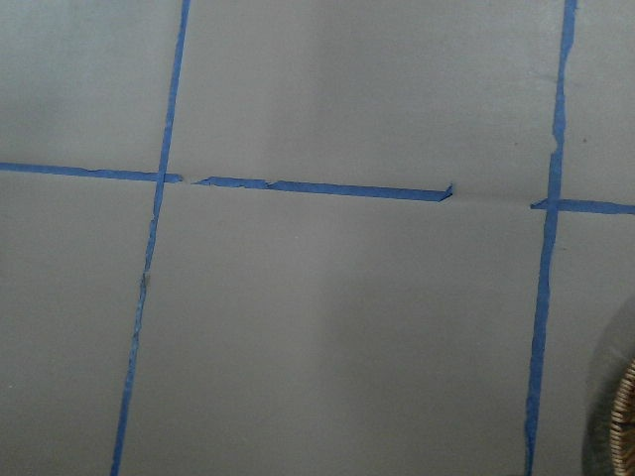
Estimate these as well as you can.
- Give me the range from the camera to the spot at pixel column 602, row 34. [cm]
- 39.8 centimeters.
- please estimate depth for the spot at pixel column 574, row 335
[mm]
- 379 millimeters.
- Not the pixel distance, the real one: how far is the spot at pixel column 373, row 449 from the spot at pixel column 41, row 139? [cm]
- 52.3 centimeters.
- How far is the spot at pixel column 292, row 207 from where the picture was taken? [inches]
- 18.2 inches.
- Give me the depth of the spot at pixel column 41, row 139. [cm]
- 56.4 centimeters.
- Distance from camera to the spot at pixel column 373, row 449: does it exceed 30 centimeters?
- Yes.
